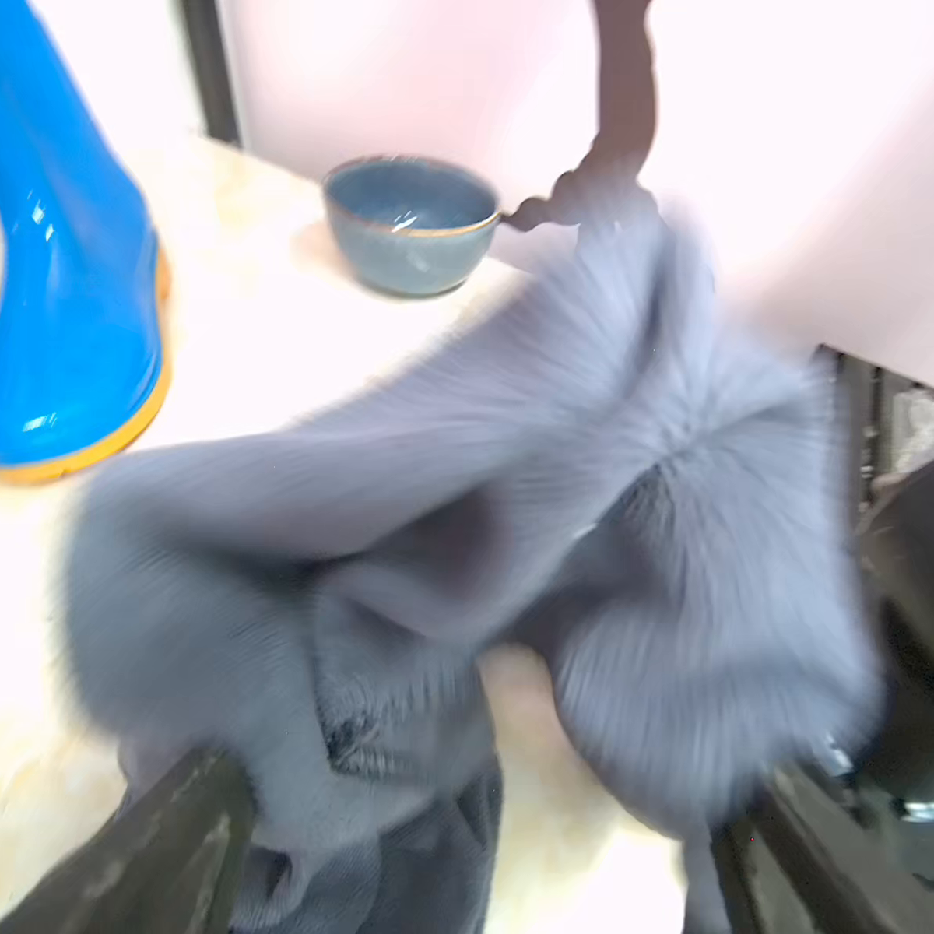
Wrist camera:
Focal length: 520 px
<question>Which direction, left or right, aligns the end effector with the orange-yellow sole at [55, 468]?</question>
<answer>left</answer>
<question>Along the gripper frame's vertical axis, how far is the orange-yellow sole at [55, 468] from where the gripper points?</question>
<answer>down: 1.6 in</answer>
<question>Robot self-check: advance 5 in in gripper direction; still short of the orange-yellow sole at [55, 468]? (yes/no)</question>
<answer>yes</answer>
